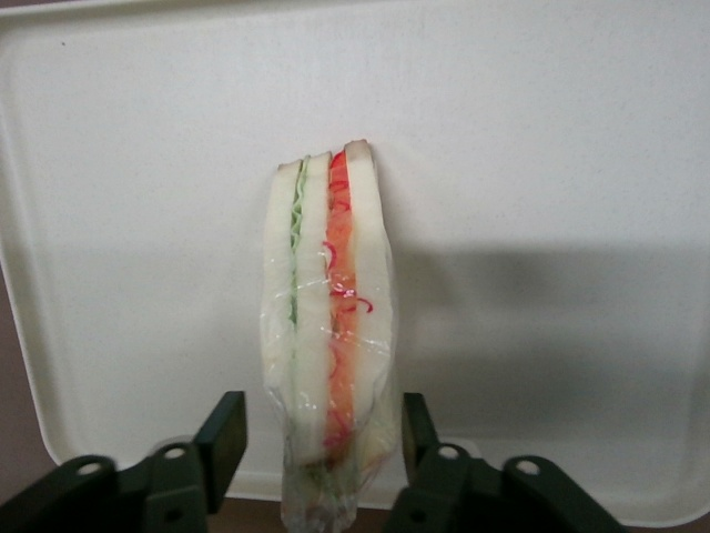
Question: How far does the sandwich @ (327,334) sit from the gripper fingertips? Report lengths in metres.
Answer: about 0.033 m

